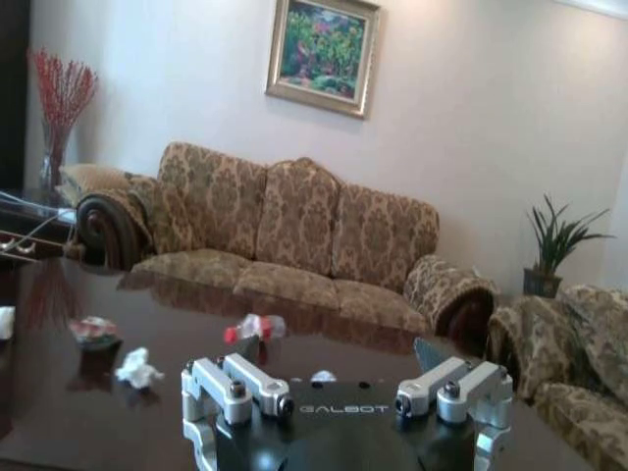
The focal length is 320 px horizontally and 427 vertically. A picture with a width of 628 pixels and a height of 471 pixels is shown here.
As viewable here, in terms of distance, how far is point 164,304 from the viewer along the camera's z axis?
1.063m

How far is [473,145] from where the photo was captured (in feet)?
8.613

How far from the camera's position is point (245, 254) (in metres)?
2.241

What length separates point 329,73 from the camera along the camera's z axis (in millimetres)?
2542

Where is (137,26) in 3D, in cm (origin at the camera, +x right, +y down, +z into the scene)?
(-139.4, -125.4, 245.6)

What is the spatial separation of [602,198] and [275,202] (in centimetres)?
276.4

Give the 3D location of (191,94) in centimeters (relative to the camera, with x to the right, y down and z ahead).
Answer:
(-99.6, -87.8, 251.9)

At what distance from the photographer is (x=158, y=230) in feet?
5.956

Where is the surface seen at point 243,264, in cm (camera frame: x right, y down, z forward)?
(-47.8, 10.7, 207.4)

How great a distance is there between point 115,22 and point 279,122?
54.19 inches

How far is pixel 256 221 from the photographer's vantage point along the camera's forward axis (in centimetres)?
228.8

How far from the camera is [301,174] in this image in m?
2.364

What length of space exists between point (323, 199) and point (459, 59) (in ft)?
4.688

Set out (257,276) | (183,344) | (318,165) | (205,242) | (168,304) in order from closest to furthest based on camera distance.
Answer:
(183,344) < (168,304) < (257,276) < (205,242) < (318,165)

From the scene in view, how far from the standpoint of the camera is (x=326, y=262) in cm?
228.1

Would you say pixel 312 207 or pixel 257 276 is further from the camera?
pixel 312 207

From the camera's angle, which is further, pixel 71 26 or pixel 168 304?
pixel 71 26

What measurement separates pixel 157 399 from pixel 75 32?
279.0cm

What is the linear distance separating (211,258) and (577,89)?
3051 mm

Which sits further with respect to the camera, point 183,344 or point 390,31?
point 390,31

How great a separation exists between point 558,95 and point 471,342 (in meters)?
1.950

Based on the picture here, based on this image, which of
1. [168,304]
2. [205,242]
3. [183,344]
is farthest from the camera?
[205,242]

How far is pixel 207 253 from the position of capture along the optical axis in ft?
6.645
